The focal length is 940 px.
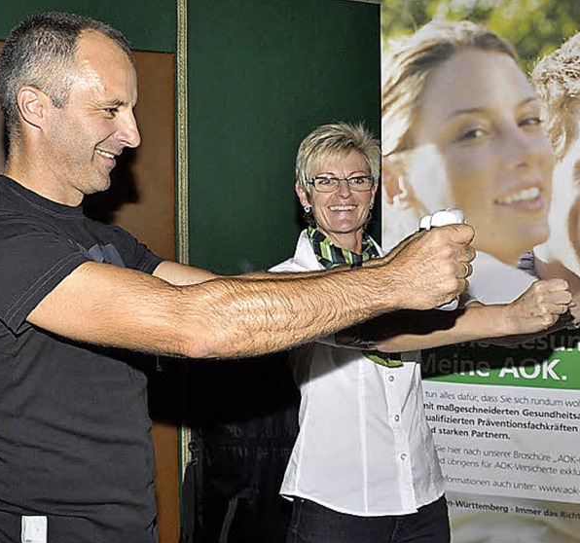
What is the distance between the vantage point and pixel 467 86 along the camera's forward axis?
3284 mm

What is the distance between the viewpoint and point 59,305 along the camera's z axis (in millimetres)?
1459

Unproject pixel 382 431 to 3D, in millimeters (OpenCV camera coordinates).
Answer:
(240, 414, 2437)

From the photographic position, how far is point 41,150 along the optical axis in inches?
67.7

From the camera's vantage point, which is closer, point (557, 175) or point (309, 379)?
point (309, 379)

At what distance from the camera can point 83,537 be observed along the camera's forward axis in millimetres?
1689

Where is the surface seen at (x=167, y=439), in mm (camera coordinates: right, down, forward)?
(-447, 614, 3444)

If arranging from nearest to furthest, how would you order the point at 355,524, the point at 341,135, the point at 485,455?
the point at 355,524, the point at 341,135, the point at 485,455

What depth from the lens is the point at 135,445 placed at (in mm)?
1764

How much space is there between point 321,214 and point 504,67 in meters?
0.96

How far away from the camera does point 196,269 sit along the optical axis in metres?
2.15

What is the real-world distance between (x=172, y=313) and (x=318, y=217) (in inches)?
53.7

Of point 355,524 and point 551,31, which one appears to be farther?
point 551,31

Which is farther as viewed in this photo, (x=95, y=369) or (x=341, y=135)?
(x=341, y=135)

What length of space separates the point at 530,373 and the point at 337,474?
1.13 m

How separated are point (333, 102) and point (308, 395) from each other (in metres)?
1.66

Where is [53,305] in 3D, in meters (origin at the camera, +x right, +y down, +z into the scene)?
(-0.37, 0.05, 1.46)

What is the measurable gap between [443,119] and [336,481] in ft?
4.82

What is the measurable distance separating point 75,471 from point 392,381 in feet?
3.36

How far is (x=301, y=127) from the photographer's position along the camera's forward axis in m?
3.73

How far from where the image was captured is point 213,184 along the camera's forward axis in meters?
3.53

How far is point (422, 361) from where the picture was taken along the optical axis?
11.3 ft

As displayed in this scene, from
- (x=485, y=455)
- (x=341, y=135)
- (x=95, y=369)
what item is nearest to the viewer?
(x=95, y=369)
